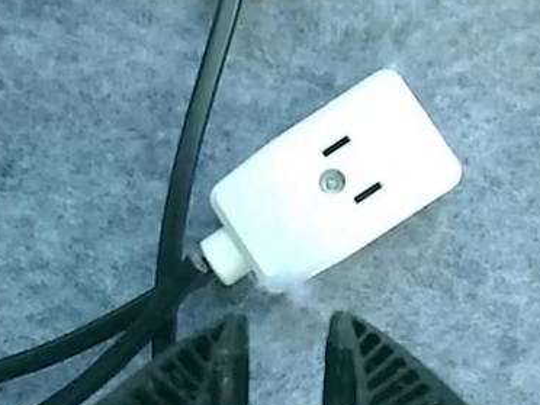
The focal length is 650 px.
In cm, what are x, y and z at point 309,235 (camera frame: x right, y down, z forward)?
(0.8, 0.7, 13.4)

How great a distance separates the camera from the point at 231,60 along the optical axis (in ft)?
0.52

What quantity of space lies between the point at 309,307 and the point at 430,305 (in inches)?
1.11

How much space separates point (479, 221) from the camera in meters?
0.15

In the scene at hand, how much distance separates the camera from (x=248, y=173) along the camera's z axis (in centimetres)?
13.6

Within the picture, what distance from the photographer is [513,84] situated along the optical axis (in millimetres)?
154

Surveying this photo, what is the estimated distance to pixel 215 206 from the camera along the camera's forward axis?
0.453ft

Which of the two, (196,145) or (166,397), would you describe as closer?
(166,397)

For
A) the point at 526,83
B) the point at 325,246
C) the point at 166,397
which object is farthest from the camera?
the point at 526,83

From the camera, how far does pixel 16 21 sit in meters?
0.16

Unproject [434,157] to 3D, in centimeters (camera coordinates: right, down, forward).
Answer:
(3.4, -0.9, 13.4)

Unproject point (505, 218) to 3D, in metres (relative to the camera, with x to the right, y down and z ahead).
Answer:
(0.055, 0.004, 0.152)

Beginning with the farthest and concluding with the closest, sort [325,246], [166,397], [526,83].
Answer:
[526,83] > [325,246] > [166,397]

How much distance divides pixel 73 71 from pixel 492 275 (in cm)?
11.0

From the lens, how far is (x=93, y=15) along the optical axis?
159mm

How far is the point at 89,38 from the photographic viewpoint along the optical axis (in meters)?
0.16

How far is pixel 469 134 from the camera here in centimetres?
15.4

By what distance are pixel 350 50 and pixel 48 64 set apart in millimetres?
72

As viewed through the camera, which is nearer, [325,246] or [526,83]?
[325,246]

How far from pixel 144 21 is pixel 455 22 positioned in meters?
0.07

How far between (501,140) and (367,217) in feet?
0.14

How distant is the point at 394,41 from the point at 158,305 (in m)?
0.08
